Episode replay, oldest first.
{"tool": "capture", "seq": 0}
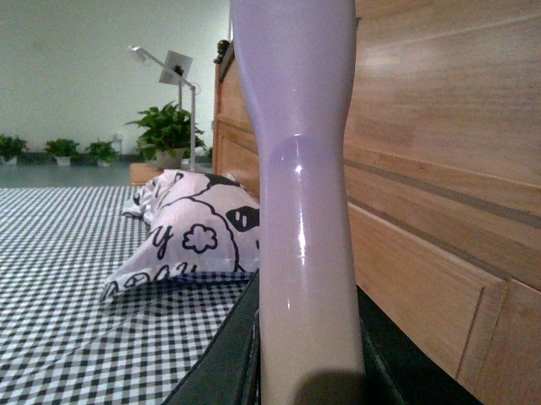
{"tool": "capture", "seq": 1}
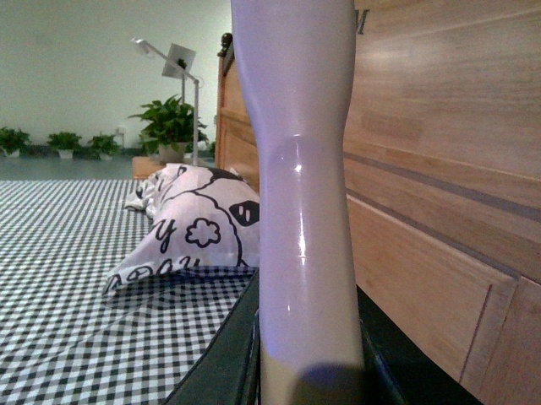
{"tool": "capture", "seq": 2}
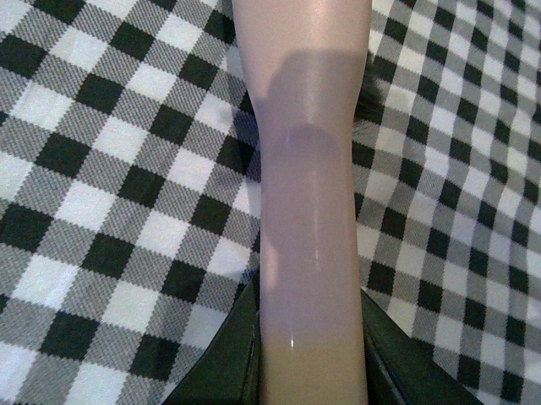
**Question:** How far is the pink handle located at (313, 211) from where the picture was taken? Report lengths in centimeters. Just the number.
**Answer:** 7.8

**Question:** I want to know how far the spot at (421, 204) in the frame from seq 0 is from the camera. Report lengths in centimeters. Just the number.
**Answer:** 44.3

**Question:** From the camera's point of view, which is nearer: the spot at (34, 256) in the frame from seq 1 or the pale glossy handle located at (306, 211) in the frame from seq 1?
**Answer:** pale glossy handle located at (306, 211) in the frame from seq 1

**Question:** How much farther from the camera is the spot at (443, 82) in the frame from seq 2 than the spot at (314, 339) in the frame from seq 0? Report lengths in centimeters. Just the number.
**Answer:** 8.2

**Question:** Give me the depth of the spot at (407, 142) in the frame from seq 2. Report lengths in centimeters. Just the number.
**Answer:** 13.8

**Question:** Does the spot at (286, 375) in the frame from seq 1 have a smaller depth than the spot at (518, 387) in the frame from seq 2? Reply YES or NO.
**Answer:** YES.

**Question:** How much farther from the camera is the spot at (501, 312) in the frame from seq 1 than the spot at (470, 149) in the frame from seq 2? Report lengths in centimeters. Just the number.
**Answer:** 18.9

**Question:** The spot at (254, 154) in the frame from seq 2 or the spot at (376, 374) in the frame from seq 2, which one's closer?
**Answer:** spot at (376, 374) in the frame from seq 2

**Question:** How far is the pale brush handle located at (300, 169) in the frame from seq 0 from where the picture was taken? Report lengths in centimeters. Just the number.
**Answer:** 8.7

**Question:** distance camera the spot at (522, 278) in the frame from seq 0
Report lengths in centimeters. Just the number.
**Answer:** 32.0

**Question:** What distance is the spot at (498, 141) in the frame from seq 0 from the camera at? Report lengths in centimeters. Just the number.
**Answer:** 34.9

